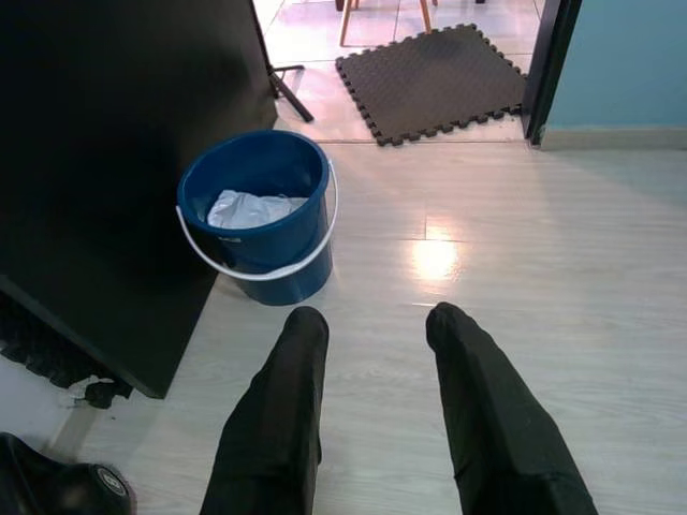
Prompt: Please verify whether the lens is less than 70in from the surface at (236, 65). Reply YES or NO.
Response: YES.

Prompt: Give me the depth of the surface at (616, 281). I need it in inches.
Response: Maybe 34.0in.

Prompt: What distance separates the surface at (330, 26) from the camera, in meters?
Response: I'd say 1.638m.

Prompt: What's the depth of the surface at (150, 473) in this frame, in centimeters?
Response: I'd say 73.6cm.

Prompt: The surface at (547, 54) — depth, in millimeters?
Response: About 961mm.

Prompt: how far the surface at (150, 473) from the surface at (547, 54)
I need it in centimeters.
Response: Close to 113.6cm.

